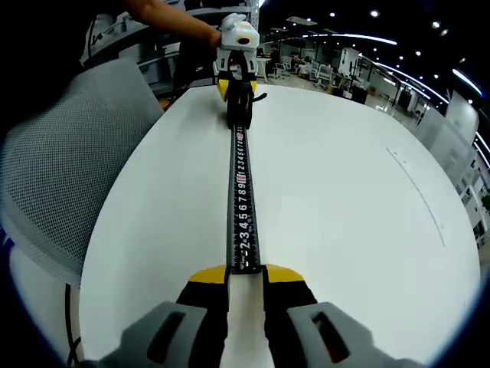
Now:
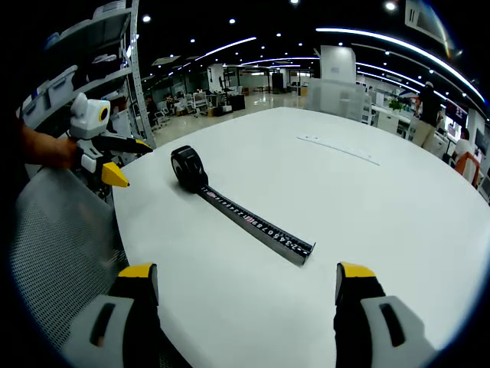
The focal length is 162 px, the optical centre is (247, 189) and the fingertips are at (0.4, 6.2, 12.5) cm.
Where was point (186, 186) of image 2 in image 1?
[229, 119]
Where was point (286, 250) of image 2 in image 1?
[234, 240]
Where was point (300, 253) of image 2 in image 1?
[241, 256]
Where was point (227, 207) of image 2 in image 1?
[238, 155]
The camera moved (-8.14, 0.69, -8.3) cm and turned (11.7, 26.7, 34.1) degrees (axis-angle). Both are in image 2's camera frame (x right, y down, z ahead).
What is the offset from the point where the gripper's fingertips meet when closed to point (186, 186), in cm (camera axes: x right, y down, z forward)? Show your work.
Same point in image 1: (229, 119)
Lens distortion: small
Without the rotation = (229, 119) rotated by (-11.7, -26.7, -34.1) degrees = (114, 193)
Disparity in x = 114 - 186 = -72 px
Pixels from centre = 114 - 247 = -133 px
Depth = (focal length * move right - pixels from centre * move ahead) / disparity = (162 * (-8.14) - (-133) * (-8.3)) / (-72) = (-1318.68 - 1103.9) / (-72) = -2422.58 / (-72) = 33.6 cm
Right of the camera ≈ -13.4 cm
Down from the camera ≈ -0.7 cm
From the fingertips = (right, down, depth) - fingertips = (-13.4, -0.7, 33.6) - (0.4, 6.2, 12.5) = (-13.8, -6.9, 21.1) cm
Would closing now pinch that exact spot? no
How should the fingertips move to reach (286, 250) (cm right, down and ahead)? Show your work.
Same point in image 1: (234, 240)
Lens distortion: small
Without the rotation = (234, 240) rotated by (-11.7, -26.7, -34.1) degrees = (200, 309)
Disparity in x = 200 - 286 = -86 px
Pixels from centre = 200 - 247 = -47 px
Depth = (focal length * move right - pixels from centre * move ahead) / disparity = (162 * (-8.14) - (-47) * (-8.3)) / (-86) = (-1318.68 - 390.1) / (-86) = -1708.78 / (-86) = 19.9 cm
Right of the camera ≈ 5.1 cm
Down from the camera ≈ 8.0 cm
From the fingertips = (right, down, depth) - fingertips = (5.1, 8.0, 19.9) - (0.4, 6.2, 12.5) = (4.7, 1.8, 7.4) cm
Would closing now pinch that exact spot? no
